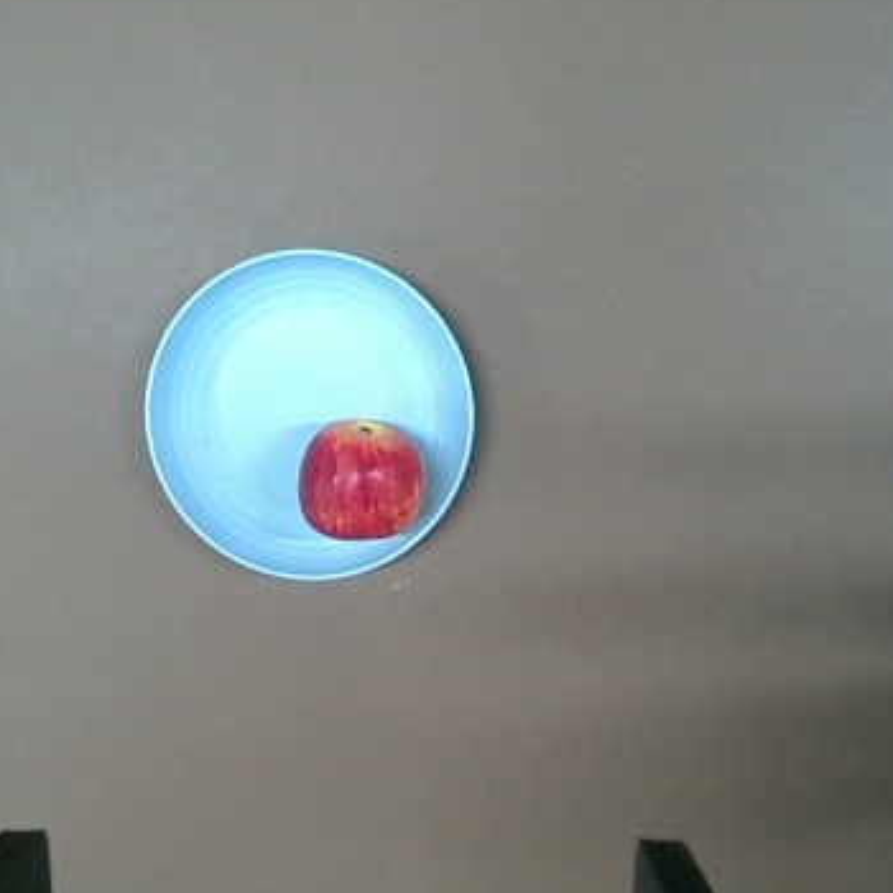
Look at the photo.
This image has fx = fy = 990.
Operator: Would someone be mistaken to describe the blue plate @ x=253, y=386 as smaller than the apple? Return JSON.
Robot: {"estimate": "yes"}
Operator: Is a small cleared corner of the counter enough for the apple if it's enough for the blue plate @ x=253, y=386? Return JSON.
Robot: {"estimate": "yes"}
Operator: Is the blue plate @ x=253, y=386 closer to the image's right edge than to its left edge? Return JSON.
Robot: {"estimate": "no"}
